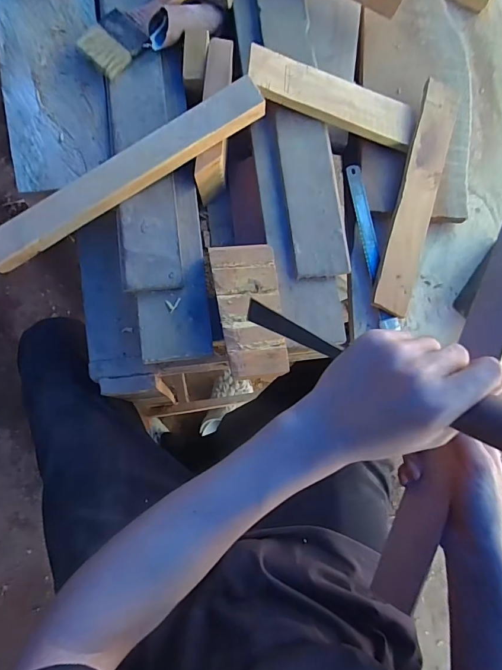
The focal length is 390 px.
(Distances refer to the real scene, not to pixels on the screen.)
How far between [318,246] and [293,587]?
377 millimetres

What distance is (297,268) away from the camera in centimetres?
46.8

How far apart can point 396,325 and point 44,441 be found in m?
0.475

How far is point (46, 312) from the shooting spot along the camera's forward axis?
109.6cm

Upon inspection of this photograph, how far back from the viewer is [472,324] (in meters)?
0.394

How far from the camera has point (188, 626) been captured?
14.11 inches

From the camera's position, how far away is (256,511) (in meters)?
0.284

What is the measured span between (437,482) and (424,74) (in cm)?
54.6

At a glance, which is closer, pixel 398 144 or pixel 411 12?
pixel 398 144

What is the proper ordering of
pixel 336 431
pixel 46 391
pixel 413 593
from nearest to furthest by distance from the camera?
pixel 336 431 < pixel 413 593 < pixel 46 391

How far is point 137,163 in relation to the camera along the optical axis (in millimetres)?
436

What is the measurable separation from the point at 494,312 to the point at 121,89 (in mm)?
482

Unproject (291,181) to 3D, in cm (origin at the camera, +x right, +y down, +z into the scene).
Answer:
(4.9, -18.4, 48.5)

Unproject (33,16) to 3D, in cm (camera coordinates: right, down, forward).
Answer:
(-26.4, -38.4, 49.7)

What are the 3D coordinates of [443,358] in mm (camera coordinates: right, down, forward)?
(127, 16, 259)

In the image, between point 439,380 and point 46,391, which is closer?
point 439,380

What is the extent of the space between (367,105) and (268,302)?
0.996 feet

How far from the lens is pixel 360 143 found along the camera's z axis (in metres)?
0.557

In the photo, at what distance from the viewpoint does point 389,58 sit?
1.913 feet

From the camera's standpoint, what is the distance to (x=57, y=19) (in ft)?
1.637

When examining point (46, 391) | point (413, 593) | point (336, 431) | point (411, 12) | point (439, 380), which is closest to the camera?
point (439, 380)

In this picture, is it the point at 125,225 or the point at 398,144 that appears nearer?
the point at 125,225

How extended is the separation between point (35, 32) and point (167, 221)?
0.943 feet
